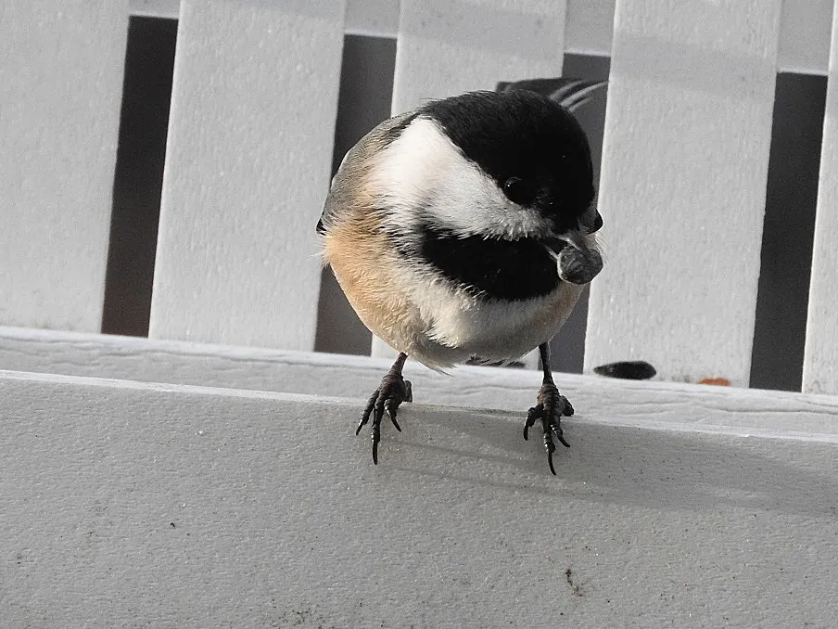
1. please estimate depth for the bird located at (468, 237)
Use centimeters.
About 24.1cm.
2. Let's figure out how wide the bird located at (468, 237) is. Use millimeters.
The bird located at (468, 237): about 44mm.
